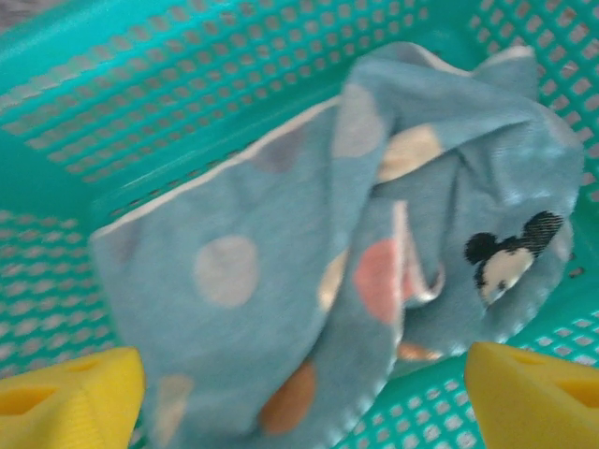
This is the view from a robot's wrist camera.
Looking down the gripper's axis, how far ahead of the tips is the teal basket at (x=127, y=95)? That'd be 14.3 centimetres.
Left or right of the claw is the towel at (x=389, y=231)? From what I can see, right.
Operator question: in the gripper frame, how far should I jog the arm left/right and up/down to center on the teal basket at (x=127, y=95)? It's 9.6 centimetres left and 5.1 centimetres up in the gripper's frame.
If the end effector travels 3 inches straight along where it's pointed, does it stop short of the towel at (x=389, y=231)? Yes.
